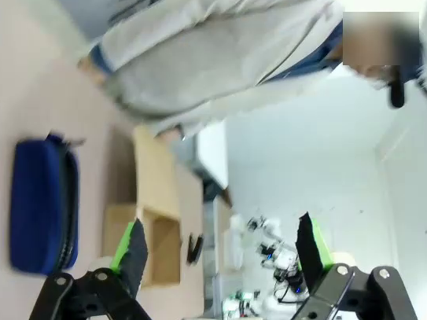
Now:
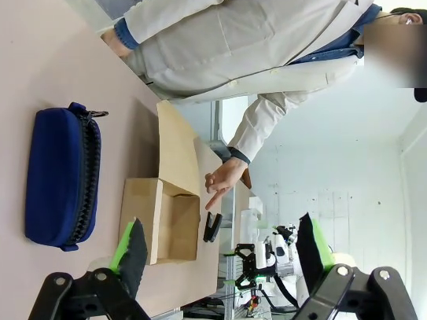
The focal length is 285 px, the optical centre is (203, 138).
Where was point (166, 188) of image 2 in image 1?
[146, 212]
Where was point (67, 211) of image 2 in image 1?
[50, 241]
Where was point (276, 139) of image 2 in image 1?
[254, 156]
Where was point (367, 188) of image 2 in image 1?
[348, 198]
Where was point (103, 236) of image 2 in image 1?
[87, 263]
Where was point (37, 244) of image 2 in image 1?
[23, 274]
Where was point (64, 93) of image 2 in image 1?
[42, 123]
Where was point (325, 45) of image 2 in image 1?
[297, 62]
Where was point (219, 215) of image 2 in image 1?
[200, 238]
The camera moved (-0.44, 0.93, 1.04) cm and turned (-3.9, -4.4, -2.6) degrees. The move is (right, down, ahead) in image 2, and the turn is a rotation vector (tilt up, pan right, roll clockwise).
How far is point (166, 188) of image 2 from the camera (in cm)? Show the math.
Same point in image 1: (146, 212)
Lens distortion: small
Without the rotation = (146, 212) rotated by (3.9, 4.4, 2.6) degrees = (166, 189)
Parallax in y = 189 − 188 = 1 px, too small to triangulate
Estimated depth ≈ 71.8 cm
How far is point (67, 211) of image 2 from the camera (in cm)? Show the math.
Same point in image 1: (50, 241)
Lens distortion: too large to triangulate
Estimated depth ≈ 35.1 cm
